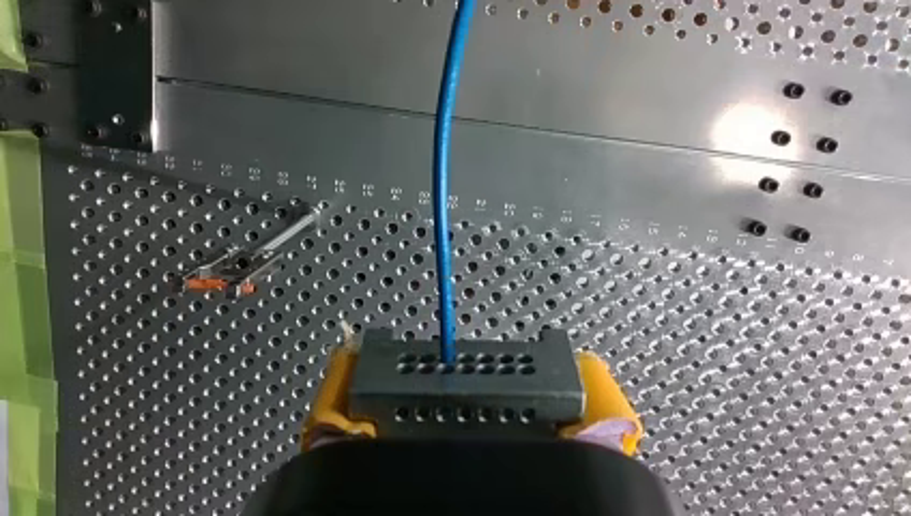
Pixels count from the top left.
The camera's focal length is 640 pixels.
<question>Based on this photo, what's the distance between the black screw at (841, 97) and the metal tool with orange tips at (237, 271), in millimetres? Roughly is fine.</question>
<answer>Approximately 380 mm</answer>
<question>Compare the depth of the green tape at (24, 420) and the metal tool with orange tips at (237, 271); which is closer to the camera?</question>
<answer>The metal tool with orange tips</answer>
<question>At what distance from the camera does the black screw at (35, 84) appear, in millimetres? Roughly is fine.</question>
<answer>Approximately 441 mm</answer>
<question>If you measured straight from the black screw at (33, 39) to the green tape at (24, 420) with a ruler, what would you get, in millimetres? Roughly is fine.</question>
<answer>Approximately 297 mm</answer>
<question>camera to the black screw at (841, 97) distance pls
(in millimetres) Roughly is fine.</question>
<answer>Approximately 411 mm</answer>
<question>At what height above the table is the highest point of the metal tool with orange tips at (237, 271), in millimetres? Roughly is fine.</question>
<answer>Approximately 164 mm</answer>
